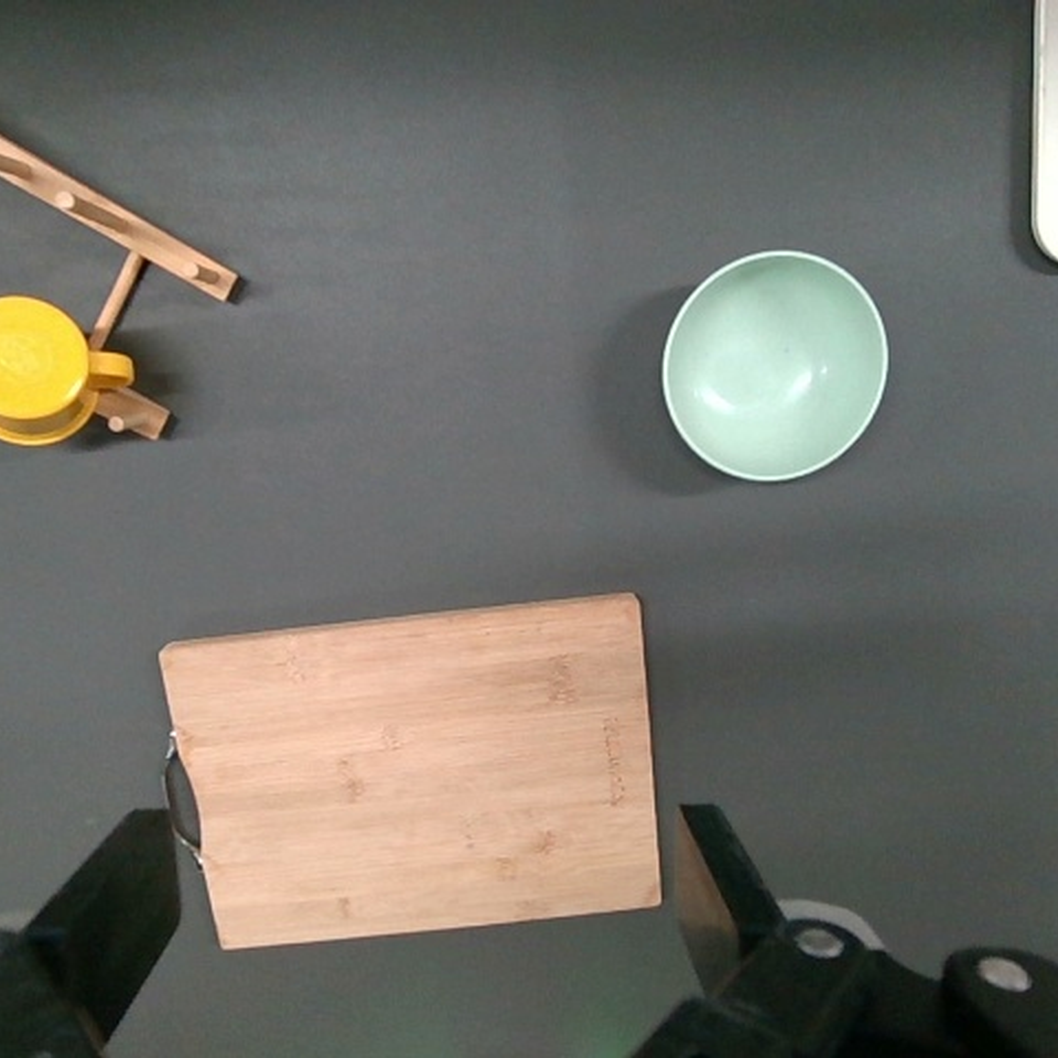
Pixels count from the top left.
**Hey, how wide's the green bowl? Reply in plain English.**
Roughly 5.2 inches.

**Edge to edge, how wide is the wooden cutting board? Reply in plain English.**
Something like 12.7 inches.

